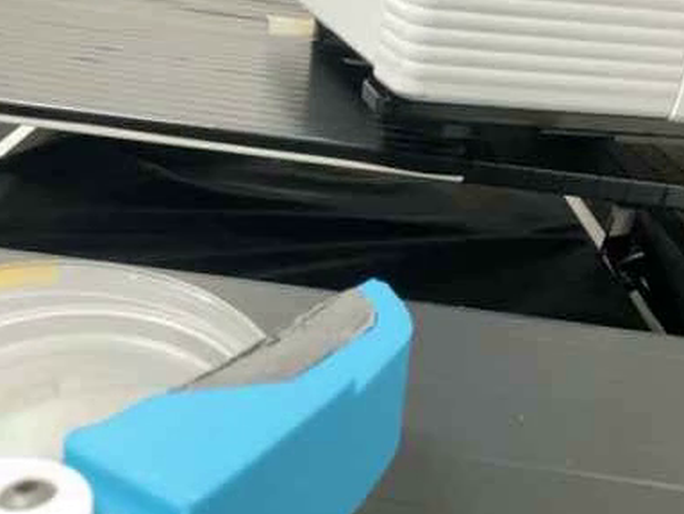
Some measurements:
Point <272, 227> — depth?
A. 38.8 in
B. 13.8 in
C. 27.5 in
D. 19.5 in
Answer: C
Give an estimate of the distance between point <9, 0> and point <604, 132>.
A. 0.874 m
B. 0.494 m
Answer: B
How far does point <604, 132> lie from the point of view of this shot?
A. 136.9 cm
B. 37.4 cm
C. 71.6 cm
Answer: B
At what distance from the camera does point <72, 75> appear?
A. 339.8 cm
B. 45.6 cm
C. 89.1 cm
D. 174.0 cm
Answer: B
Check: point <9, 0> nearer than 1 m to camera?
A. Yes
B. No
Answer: A
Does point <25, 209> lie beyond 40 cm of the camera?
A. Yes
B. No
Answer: A
